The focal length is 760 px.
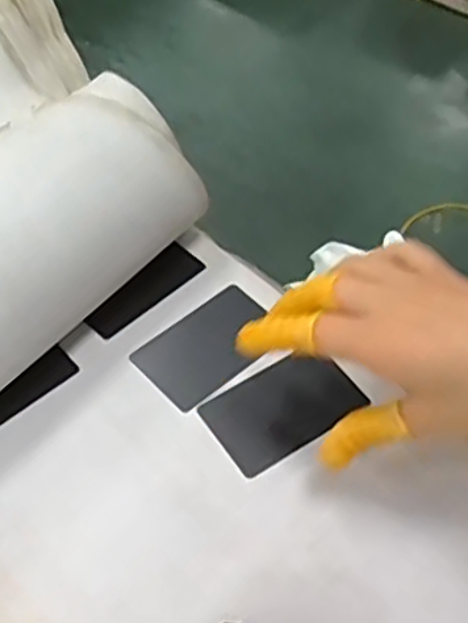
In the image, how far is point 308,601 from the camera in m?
0.36

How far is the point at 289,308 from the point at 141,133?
14.8cm

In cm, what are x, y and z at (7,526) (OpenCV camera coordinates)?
(-11.8, 11.2, 38.6)

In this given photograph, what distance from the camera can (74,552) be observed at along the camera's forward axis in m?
0.38

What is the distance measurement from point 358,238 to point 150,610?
29.4 centimetres

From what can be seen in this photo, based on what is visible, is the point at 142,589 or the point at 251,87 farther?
the point at 251,87

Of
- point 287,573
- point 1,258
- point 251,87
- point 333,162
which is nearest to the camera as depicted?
point 287,573

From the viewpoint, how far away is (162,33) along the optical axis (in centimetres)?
72.0

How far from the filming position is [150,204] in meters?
0.44

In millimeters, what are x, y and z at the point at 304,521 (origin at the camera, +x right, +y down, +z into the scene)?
(36, 107, 382)

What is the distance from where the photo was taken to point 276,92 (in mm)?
663

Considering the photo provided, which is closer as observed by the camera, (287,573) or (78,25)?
(287,573)

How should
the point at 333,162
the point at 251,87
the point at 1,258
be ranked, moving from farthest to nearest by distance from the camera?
the point at 251,87
the point at 333,162
the point at 1,258

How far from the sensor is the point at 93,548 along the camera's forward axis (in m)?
0.38

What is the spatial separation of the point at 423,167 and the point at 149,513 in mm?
351

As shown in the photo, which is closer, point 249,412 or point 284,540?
point 284,540

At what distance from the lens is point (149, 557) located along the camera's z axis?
37.4 cm

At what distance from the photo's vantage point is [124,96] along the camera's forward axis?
476 millimetres

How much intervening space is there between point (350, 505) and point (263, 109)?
0.38 metres

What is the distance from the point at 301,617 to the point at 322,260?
0.25 meters

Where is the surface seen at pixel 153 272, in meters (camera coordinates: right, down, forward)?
(-0.052, -0.024, 0.487)

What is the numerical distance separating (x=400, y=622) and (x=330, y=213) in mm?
307

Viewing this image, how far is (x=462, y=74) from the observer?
66.4 centimetres
